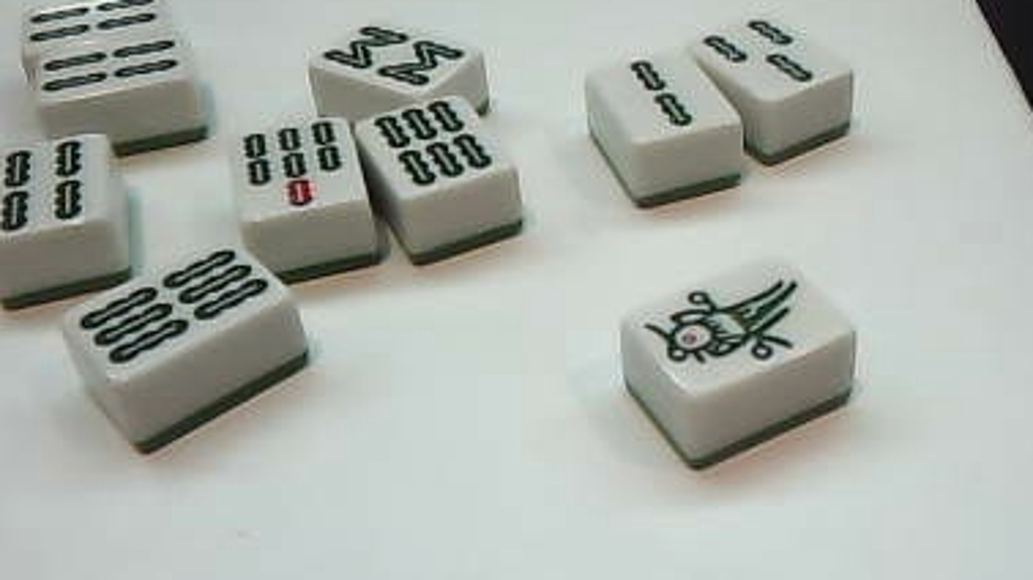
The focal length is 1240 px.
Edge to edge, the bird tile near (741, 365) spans 4.8cm.
